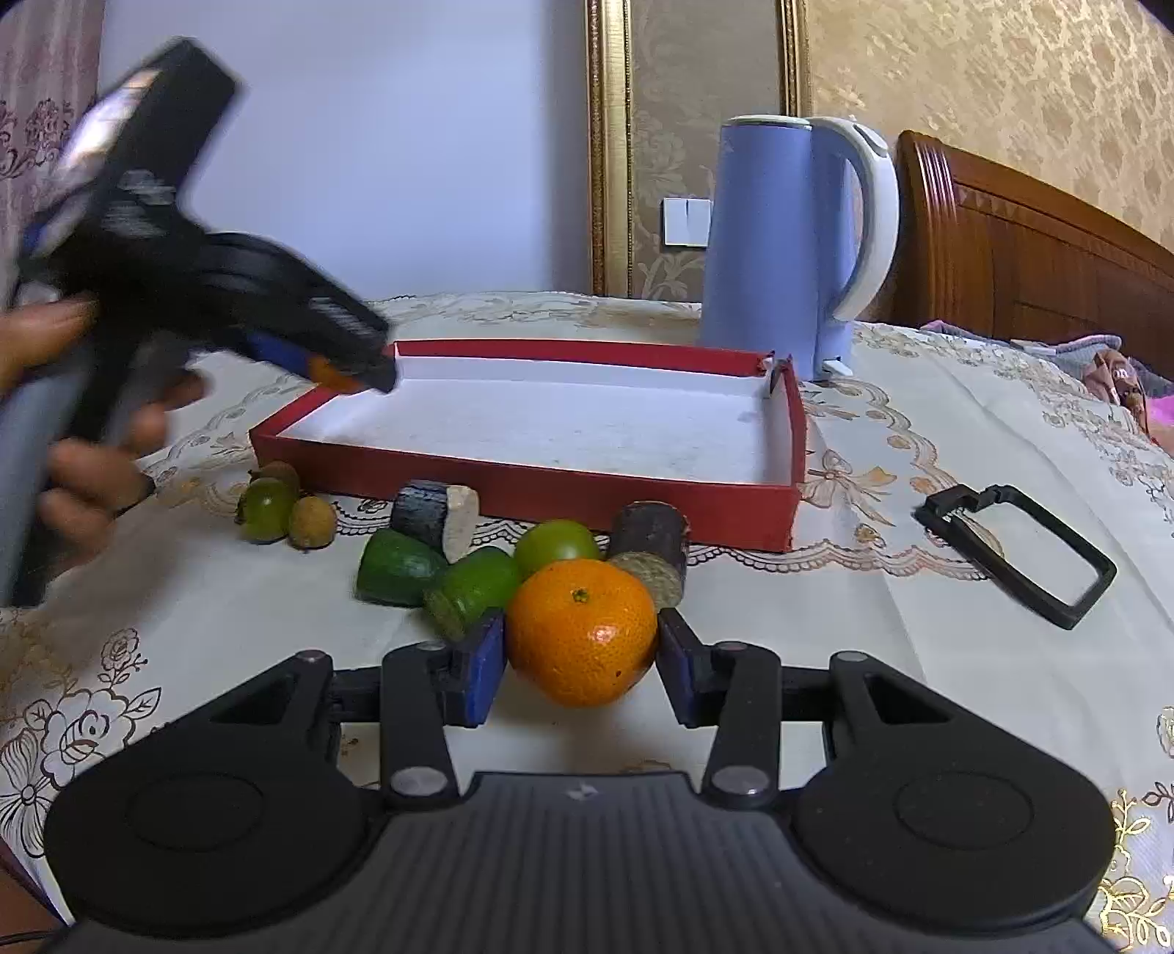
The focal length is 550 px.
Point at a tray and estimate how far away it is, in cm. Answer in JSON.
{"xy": [552, 428], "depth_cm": 36.0}
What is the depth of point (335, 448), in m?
0.284
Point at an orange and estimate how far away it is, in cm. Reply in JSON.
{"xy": [580, 624], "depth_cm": 12.5}
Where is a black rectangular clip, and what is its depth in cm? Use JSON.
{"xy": [935, 514], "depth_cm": 26.0}
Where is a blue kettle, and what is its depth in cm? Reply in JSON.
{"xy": [789, 279], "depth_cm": 41.1}
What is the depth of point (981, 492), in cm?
27.1
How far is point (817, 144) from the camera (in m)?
0.353
